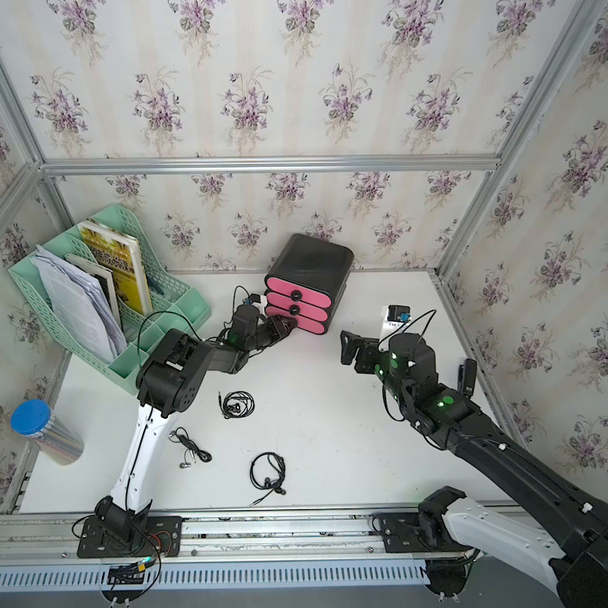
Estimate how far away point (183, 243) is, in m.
1.186
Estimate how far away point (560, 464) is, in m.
0.821
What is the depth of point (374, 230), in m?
1.168
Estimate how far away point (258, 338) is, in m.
0.939
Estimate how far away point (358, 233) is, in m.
1.177
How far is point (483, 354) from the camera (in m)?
1.083
